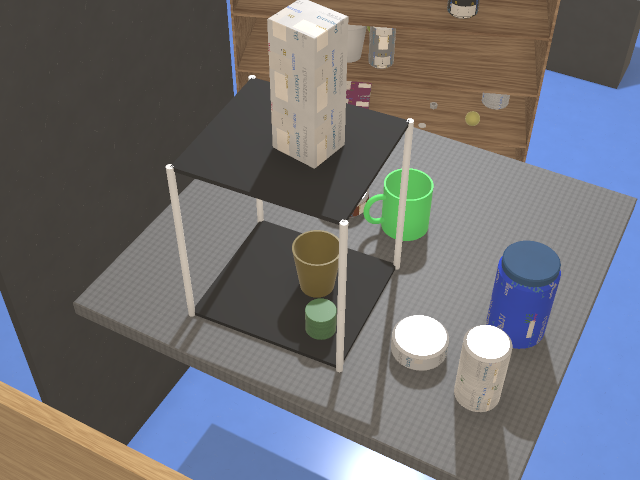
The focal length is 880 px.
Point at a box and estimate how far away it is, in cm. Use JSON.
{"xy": [308, 80], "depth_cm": 107.3}
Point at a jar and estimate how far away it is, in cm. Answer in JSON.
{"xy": [524, 292], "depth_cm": 123.8}
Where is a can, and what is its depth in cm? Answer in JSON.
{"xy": [482, 368], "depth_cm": 117.5}
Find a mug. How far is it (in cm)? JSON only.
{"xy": [414, 207], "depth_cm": 144.3}
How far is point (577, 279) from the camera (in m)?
1.43
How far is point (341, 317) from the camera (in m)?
1.21
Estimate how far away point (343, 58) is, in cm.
109.7
